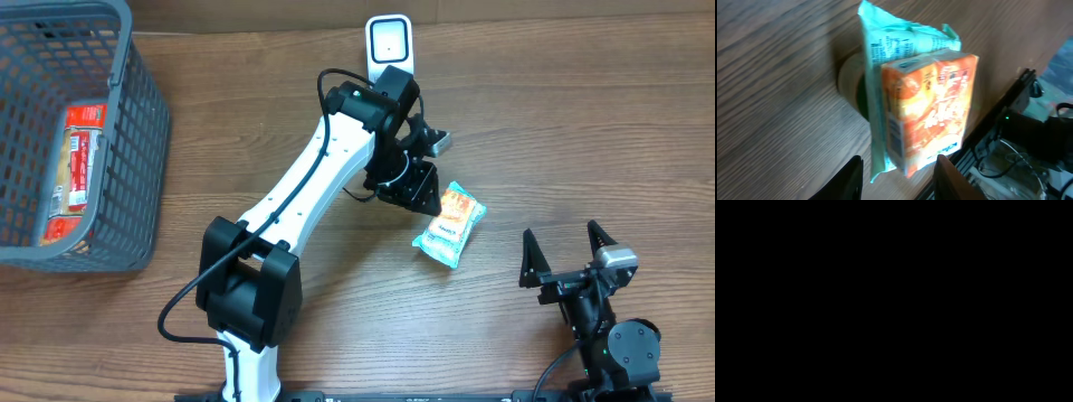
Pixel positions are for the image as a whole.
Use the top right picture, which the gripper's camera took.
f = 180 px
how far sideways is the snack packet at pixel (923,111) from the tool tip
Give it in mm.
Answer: 16 mm to the right
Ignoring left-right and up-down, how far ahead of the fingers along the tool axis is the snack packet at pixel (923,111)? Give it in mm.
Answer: 18 mm
